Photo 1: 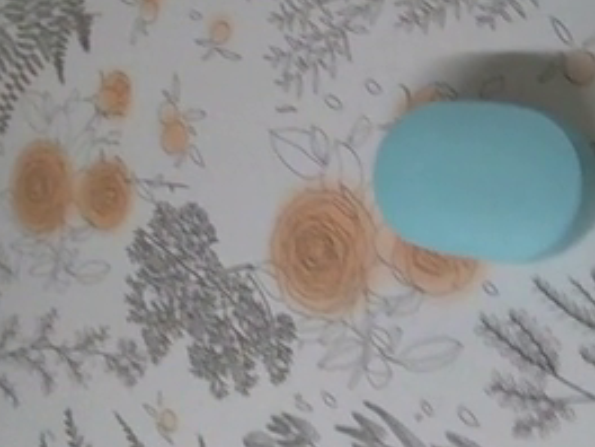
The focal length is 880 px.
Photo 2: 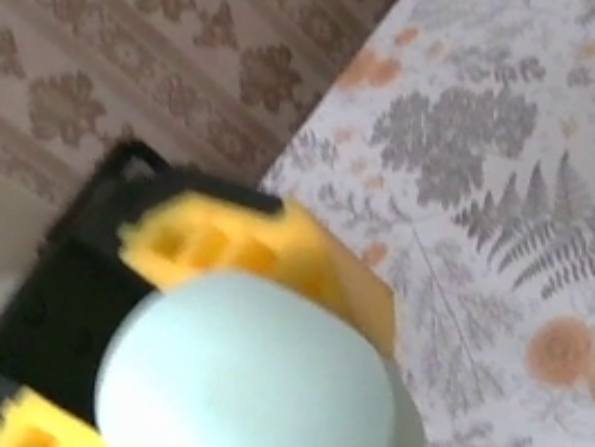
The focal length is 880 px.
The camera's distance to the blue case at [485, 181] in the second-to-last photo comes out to 222 mm.
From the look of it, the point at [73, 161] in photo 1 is 360 mm from the camera.
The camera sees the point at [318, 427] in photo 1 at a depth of 283 mm.
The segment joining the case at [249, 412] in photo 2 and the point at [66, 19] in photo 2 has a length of 652 mm.
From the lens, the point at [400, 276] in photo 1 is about 266 mm away.
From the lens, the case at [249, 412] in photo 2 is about 138 mm away.
